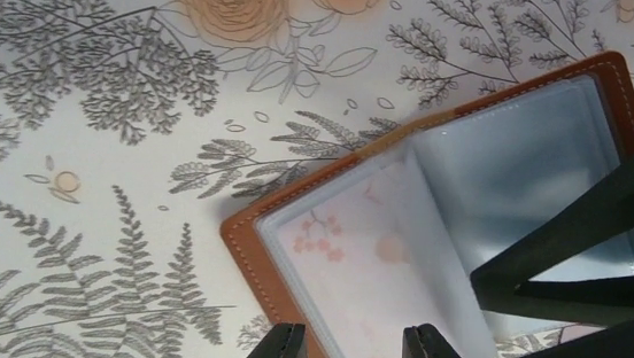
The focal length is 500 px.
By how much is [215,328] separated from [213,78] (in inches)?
3.75

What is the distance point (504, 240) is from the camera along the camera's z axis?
183 mm

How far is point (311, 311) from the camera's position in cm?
19.0

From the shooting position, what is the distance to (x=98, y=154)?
17.9cm

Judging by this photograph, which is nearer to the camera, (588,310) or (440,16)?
(588,310)

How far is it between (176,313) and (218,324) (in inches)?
0.65

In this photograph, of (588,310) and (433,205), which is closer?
(588,310)

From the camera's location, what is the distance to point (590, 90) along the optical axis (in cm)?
16.5

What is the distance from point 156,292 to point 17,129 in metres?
0.07

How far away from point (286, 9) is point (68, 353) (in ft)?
0.49

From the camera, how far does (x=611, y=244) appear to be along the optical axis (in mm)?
170

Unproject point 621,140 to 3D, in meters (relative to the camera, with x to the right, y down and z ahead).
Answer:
(0.111, -0.014, 0.172)

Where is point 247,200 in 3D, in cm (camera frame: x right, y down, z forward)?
(-2.6, 0.8, 19.0)

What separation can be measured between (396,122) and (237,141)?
6.1 cm

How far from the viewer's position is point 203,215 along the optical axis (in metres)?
0.19

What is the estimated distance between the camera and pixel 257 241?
0.18m

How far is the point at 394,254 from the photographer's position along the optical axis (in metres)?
0.19

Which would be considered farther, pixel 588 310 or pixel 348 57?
pixel 348 57

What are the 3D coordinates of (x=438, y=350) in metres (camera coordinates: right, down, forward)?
(0.019, 0.027, 0.078)

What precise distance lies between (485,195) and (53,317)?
16.4cm

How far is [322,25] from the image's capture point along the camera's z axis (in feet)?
0.60
